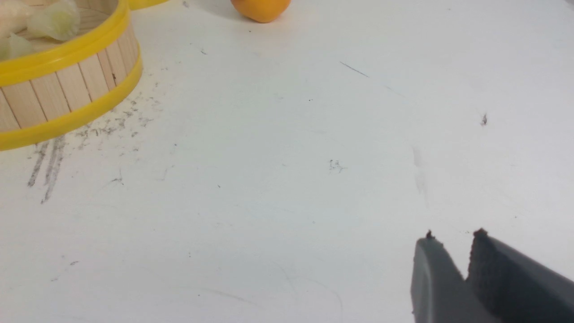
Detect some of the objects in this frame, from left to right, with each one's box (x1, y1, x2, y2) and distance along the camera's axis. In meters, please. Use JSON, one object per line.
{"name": "yellow bamboo steamer basket", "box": [0, 0, 143, 150], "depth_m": 0.316}
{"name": "pale green vegetable piece", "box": [0, 33, 35, 61], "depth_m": 0.381}
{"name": "pale green vegetable piece", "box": [27, 0, 80, 41], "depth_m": 0.391}

